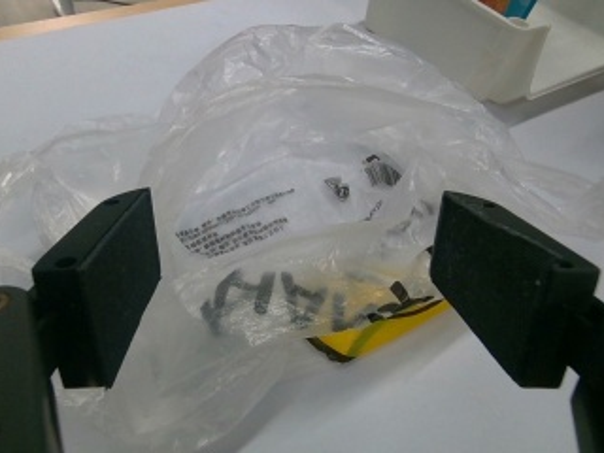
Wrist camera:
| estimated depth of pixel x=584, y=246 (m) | 0.31 |
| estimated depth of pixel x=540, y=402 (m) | 0.23 |
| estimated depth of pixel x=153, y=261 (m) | 0.10 |
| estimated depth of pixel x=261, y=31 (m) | 0.28 |
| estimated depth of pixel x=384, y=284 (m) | 0.20 |
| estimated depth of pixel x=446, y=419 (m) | 0.21 |
